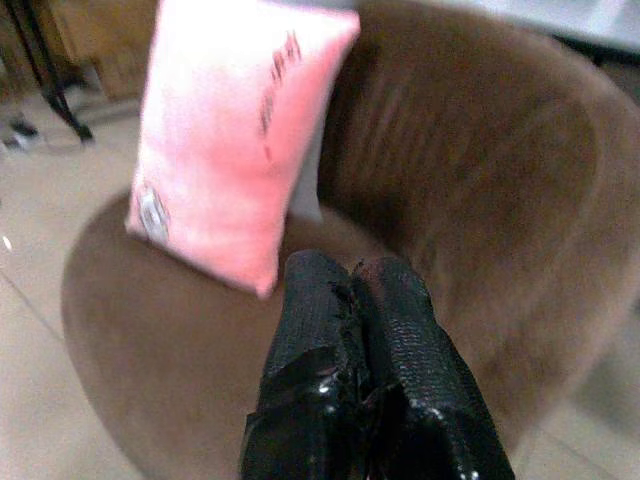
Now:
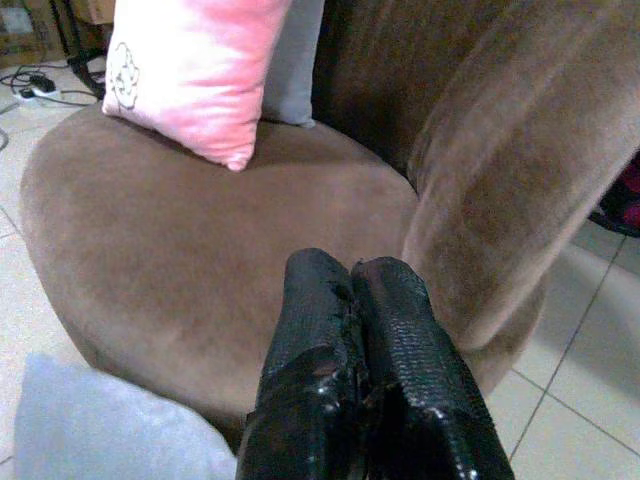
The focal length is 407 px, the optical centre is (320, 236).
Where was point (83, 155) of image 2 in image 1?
[120, 288]
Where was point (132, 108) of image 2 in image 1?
[162, 242]
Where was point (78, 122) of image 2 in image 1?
[101, 240]
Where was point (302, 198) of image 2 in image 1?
hidden
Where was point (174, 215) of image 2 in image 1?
[220, 356]
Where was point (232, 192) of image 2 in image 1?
[266, 320]
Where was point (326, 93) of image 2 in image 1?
[330, 182]
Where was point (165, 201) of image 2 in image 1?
[209, 340]
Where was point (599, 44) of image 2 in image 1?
[587, 240]
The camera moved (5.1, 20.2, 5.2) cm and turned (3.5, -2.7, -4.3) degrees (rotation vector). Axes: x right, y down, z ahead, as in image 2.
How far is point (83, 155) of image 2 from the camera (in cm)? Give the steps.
Match in image 1: (120, 288)
Lens distortion: small
Corrected for the turn = (120, 288) rotated by (-3.5, 2.7, 4.3) degrees = (138, 298)
Disparity in y = 298 − 155 = 143 px
Pixels from centre = 298 − 236 = 62 px
Depth = (focal length × move down − pixels from centre × move ahead) / disparity = (407 × 20.2 − 62 × 5.2) / 143 = (8221.4 − 322.4) / 143 = 7899 / 143 = 55.2 cm
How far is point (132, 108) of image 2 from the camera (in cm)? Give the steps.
Match in image 1: (162, 242)
Lens distortion: small
Corrected for the turn = (162, 242) rotated by (-3.5, 2.7, 4.3) degrees = (182, 256)
Disparity in y = 256 − 108 = 148 px
Pixels from centre = 256 − 236 = 20 px
Depth = (focal length × move down − pixels from centre × move ahead) / disparity = (407 × 20.2 − 20 × 5.2) / 148 = (8221.4 − 104) / 148 = 8117.4 / 148 = 54.8 cm
